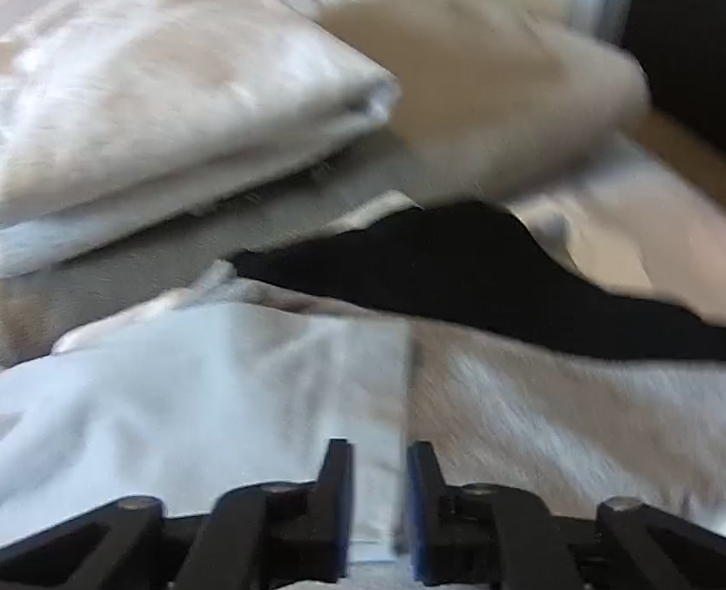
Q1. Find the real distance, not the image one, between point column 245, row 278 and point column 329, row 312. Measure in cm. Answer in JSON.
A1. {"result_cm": 4.1}

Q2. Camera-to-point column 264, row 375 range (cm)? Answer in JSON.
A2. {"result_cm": 24.0}

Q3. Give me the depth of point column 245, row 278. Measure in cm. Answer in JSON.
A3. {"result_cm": 28.1}

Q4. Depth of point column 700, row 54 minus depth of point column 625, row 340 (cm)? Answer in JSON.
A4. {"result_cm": 111.2}

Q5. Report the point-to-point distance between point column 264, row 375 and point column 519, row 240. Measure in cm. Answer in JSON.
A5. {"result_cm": 14.2}

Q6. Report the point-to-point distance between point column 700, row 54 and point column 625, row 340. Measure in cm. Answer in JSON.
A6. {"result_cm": 145.0}

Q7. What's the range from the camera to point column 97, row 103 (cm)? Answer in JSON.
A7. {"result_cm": 32.3}

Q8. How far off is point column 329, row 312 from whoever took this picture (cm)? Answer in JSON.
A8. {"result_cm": 27.0}

